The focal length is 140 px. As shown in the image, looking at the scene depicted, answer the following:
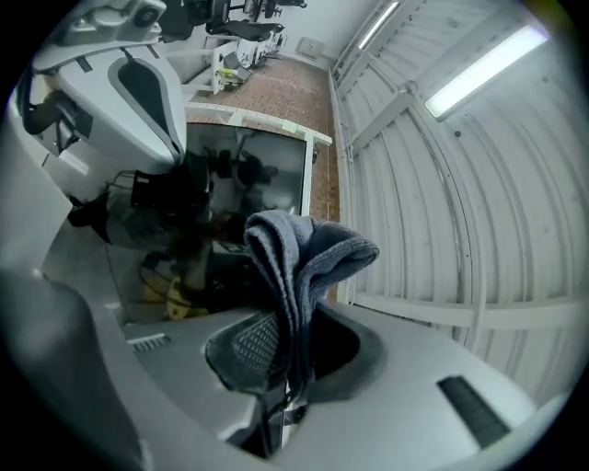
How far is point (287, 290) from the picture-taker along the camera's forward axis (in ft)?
0.251

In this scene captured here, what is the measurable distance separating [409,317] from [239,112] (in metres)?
1.658

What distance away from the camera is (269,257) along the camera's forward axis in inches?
2.99

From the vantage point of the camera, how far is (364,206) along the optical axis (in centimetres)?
165.7

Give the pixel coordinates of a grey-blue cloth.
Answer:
(305, 248)

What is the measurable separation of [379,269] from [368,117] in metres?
2.205

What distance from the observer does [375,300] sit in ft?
3.373

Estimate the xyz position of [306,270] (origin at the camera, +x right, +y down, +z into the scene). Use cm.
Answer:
(0.5, 2.3, 7.8)

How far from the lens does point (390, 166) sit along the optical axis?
1.318m

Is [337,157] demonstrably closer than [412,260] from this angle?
No

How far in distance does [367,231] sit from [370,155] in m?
1.048

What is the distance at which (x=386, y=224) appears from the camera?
1317 millimetres

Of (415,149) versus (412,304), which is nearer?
(412,304)

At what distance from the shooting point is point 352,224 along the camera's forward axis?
4.539 ft

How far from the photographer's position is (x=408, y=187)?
1105 mm

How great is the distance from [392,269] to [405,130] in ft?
4.980

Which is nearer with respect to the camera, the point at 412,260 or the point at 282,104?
the point at 412,260

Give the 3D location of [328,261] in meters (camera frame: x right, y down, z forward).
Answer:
(0.017, 0.018, 0.078)
